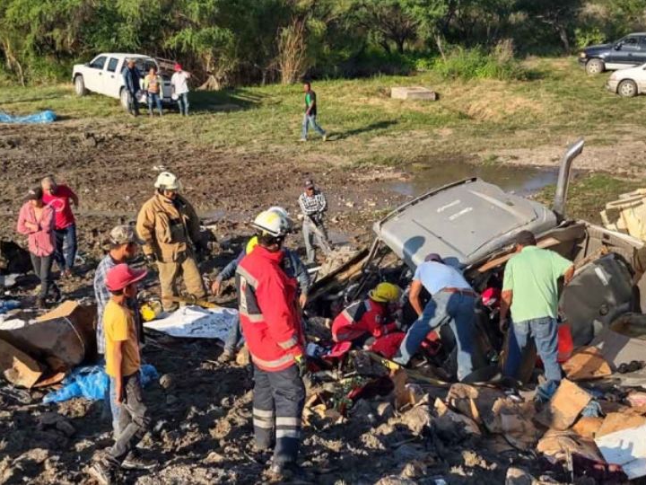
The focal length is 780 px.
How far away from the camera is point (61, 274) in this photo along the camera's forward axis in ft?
31.5

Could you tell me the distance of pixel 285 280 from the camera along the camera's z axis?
4791 millimetres

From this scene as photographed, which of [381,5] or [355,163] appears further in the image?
[381,5]

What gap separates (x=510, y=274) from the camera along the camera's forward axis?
6.33 meters

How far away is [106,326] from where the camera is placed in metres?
4.78

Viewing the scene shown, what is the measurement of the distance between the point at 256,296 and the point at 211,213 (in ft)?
27.1

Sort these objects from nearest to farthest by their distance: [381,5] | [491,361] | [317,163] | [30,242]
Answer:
1. [491,361]
2. [30,242]
3. [317,163]
4. [381,5]

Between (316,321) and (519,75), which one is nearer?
(316,321)

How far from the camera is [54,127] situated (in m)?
18.6

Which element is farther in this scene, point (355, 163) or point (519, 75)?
point (519, 75)

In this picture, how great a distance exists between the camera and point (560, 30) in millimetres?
33827

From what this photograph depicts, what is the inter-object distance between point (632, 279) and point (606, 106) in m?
15.8

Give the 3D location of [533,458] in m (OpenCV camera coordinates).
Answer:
(1.40, 1.44, 5.23)

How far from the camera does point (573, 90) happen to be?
23297 mm

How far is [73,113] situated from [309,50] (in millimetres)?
8943

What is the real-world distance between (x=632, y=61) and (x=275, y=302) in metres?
23.9

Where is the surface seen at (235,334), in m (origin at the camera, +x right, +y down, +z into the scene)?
(-0.78, 0.82, 6.98)

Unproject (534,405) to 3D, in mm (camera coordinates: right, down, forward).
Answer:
(1607, 1239, 5974)

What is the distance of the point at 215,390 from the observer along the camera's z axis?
6.28 meters

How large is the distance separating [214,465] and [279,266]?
1314 millimetres

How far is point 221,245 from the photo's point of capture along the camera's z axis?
35.8 ft

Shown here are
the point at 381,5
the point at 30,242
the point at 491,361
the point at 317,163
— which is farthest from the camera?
the point at 381,5

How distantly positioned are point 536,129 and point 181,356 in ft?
46.9
